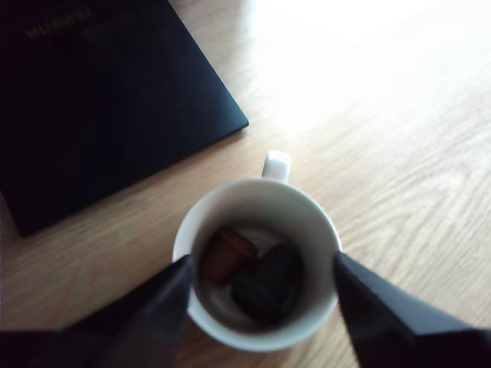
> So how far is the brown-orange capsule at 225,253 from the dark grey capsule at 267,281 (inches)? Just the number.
1.2
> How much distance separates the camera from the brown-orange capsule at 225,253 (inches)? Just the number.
8.6
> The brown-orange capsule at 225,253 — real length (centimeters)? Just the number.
3.7
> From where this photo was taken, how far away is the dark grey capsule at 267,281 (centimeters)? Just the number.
20.6
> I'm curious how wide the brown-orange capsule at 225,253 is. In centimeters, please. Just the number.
2.5
